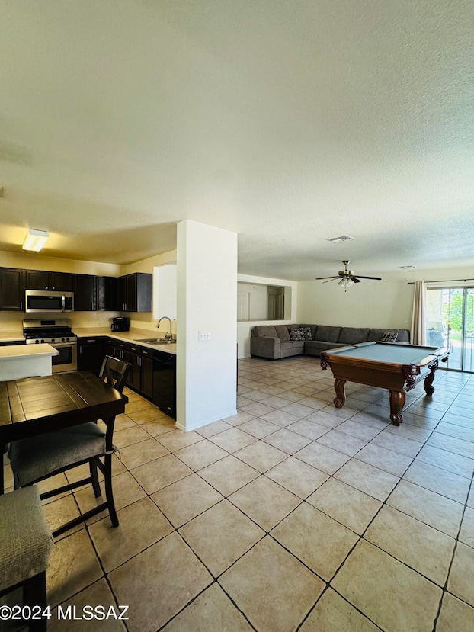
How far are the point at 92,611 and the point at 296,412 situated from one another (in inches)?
117

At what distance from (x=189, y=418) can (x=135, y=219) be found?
7.88ft

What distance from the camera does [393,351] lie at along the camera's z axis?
4.67 meters

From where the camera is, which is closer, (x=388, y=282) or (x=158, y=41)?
(x=158, y=41)

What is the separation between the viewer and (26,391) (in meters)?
1.92

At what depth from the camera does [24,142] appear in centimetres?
161

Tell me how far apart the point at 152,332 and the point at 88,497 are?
10.9ft

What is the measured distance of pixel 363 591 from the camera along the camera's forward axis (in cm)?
135

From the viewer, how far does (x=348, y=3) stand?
86cm

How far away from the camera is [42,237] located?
355 cm

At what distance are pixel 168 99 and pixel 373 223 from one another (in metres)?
2.67

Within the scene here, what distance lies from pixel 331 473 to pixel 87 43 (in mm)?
3138

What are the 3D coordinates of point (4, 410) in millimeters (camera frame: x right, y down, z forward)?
(-1364, 558, 1557)

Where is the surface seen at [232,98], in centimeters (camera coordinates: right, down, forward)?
(-2, -104, 126)

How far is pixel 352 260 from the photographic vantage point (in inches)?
222

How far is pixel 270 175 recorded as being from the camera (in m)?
1.99

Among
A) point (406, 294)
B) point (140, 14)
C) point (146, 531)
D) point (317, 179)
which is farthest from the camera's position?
point (406, 294)

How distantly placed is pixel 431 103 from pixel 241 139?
97 centimetres

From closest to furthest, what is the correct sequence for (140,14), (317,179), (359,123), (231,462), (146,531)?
(140,14) → (359,123) → (146,531) → (317,179) → (231,462)

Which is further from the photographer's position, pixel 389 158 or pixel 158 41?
pixel 389 158

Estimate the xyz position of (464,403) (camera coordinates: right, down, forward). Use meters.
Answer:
(3.67, 1.42, 4.16)

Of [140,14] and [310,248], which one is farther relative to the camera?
[310,248]

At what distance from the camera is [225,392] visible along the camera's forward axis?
3.55 meters
